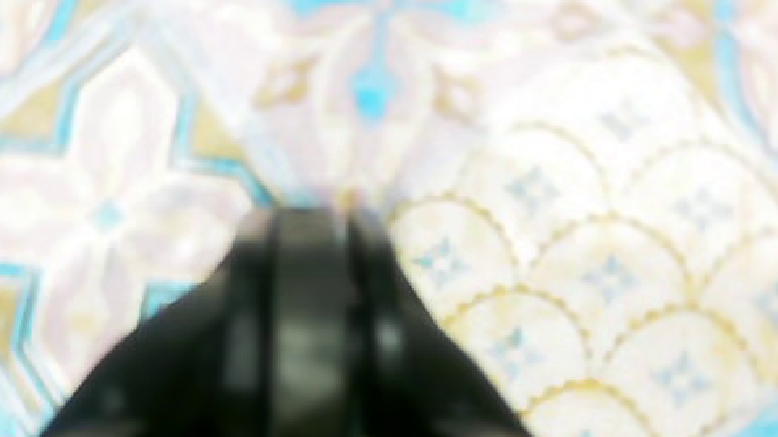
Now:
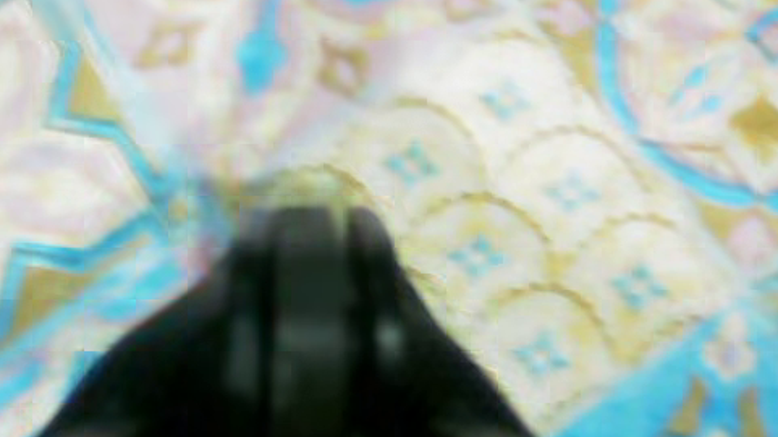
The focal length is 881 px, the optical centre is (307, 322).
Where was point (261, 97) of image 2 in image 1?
[378, 129]
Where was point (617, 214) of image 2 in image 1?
[752, 229]
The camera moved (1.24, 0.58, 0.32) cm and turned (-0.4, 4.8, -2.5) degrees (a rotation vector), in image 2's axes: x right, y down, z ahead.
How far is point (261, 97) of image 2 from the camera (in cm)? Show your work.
In image 1: (378, 129)
Lens distortion: small
Corrected for the turn = (378, 129) rotated by (0.4, -4.8, 2.5) degrees = (313, 125)
Parallax in x = 313 - 261 = 52 px
Pixels from centre = 313 - 307 = 6 px
Depth = (focal length * move right - pixels from centre * move ahead) / parallax = (881 * 1.24 - 6 * 0.32) / 52 = (1092.44 - 1.92) / 52 = 1090.52 / 52 = 21.0 cm
